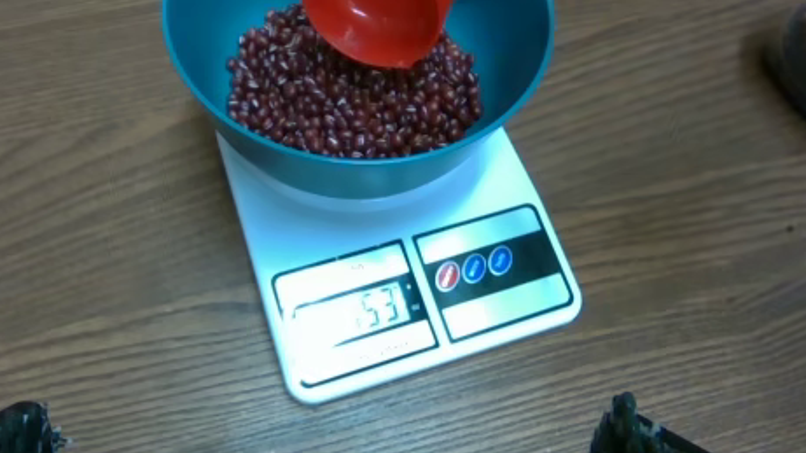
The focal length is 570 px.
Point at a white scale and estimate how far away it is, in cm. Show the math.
Pixel: (418, 277)
Opposite edges: (255, 274), (536, 193)
Size in the image = sqrt((536 - 255)^2 + (274 - 193)^2) = 292 px
Actual size: about 15.1 cm
Depth = focal length * actual size / size in the image = 570 * 15.1 / 292 = 29.5 cm
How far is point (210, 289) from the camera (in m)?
0.293
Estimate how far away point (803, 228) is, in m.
0.319
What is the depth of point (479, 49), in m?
0.295
